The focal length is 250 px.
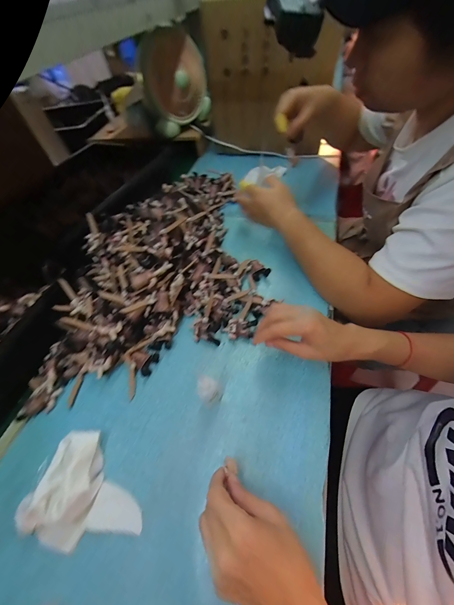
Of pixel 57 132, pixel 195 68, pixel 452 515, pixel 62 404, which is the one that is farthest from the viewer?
pixel 57 132

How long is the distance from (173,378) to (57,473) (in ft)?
0.556

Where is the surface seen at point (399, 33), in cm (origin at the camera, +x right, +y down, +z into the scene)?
(16.3, -25.4, 23.3)

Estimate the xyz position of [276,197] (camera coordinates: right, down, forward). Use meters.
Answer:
(0.092, -0.195, 0.460)

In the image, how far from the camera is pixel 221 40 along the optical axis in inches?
22.06

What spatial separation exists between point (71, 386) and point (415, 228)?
0.546 m

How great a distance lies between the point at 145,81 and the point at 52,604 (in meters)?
0.992

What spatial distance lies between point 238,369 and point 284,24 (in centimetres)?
42.7

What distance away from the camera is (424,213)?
32.4 centimetres

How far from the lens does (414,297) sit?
0.346 metres

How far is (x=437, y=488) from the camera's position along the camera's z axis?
9.99 inches

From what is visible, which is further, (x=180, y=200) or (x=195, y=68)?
(x=195, y=68)

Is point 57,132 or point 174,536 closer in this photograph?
point 174,536

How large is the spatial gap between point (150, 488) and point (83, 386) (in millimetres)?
181

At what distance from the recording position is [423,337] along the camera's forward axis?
334mm

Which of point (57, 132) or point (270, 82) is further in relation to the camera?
point (57, 132)

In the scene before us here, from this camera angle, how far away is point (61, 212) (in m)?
0.614

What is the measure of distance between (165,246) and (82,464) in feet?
1.079

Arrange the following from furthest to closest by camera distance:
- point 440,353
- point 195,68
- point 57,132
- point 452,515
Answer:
1. point 57,132
2. point 195,68
3. point 440,353
4. point 452,515

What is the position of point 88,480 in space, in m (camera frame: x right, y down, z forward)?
(-0.161, 0.207, 0.287)

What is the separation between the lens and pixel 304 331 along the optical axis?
0.294 meters

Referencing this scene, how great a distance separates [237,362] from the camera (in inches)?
15.28

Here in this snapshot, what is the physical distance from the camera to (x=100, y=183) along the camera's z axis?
671mm
